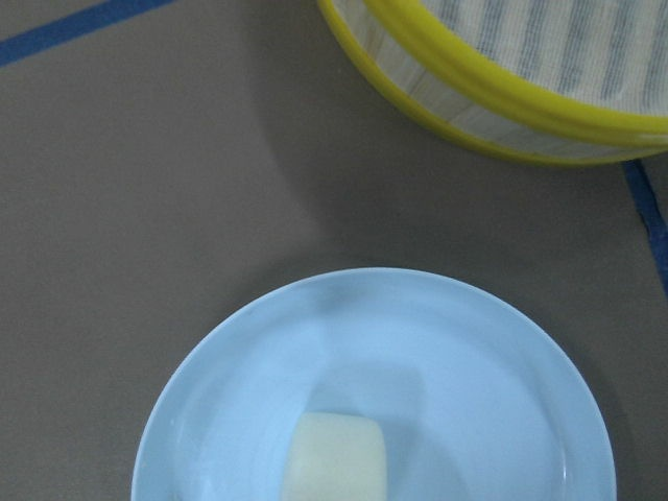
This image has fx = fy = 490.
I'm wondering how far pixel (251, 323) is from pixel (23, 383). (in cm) 10.2 centimetres
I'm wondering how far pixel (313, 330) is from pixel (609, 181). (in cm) 13.9 centimetres
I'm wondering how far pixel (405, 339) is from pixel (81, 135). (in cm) 15.7 centimetres
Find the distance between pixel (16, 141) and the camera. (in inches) 7.8 inches
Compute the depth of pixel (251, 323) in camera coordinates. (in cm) 18.9 centimetres
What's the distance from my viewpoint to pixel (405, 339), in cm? 20.2 centimetres
